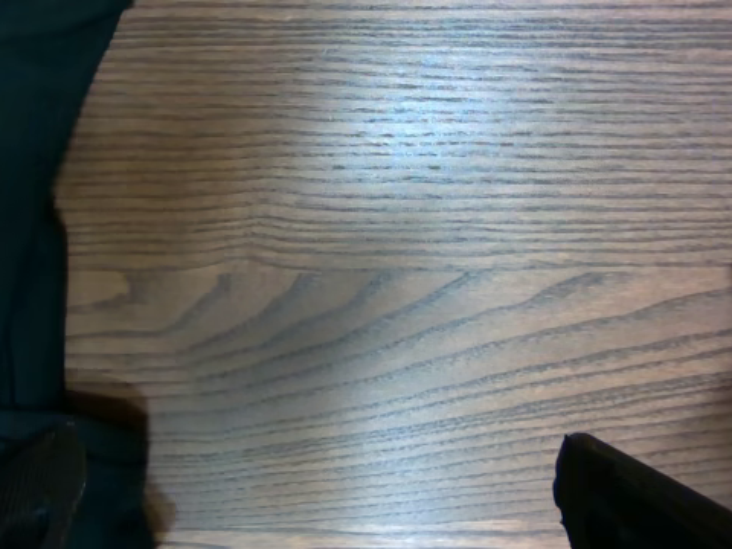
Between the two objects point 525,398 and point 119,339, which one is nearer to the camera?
point 119,339

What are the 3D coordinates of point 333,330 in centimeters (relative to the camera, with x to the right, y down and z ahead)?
(-1.4, 2.2, 19.9)

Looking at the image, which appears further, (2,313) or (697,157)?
(697,157)

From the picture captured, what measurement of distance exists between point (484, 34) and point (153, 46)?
115 mm

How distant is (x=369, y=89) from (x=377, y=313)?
0.278 ft

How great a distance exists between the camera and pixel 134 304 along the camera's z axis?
0.616 ft

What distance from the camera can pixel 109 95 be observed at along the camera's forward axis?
167 millimetres

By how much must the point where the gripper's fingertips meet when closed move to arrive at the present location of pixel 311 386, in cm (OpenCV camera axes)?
(-1.4, 1.3, 11.0)

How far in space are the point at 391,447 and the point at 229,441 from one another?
0.07 m

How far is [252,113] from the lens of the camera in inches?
6.87

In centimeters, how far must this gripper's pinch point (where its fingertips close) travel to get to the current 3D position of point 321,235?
10.6

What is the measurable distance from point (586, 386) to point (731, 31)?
0.14 meters

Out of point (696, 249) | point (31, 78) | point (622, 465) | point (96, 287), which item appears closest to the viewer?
point (622, 465)

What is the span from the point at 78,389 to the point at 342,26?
6.89 inches

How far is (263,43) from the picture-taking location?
0.17 meters

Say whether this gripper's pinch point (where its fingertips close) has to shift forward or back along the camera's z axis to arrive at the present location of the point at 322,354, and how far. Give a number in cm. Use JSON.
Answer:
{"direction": "forward", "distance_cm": 10.7}

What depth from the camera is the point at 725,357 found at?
8.71 inches

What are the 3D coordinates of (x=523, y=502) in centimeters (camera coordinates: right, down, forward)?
(7.1, 10.4, 23.1)

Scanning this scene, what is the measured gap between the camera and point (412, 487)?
223 millimetres

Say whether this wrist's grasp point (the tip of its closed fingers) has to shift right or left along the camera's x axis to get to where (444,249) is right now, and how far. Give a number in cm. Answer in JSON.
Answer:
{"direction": "right", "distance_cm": 3.9}

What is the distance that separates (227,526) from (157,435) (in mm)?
55

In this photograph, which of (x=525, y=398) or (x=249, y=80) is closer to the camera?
(x=249, y=80)

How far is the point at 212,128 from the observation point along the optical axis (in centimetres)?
17.4

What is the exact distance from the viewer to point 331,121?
17.8cm

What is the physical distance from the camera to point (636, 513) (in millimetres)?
75

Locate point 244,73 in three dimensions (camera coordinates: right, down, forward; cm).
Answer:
(-4.3, -7.0, 17.1)

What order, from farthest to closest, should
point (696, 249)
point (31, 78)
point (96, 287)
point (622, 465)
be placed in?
point (696, 249) → point (96, 287) → point (31, 78) → point (622, 465)
